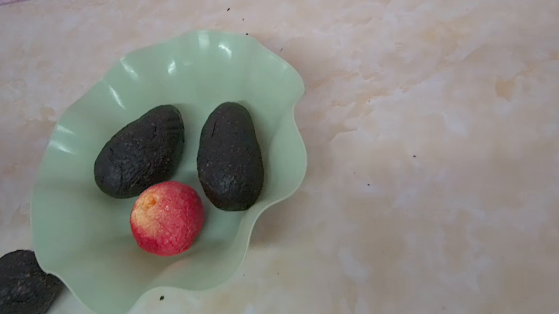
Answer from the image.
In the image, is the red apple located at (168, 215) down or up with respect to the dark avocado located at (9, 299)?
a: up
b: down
a: up
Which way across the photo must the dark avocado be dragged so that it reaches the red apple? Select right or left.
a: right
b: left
a: right
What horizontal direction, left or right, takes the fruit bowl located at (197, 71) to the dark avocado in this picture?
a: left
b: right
a: left
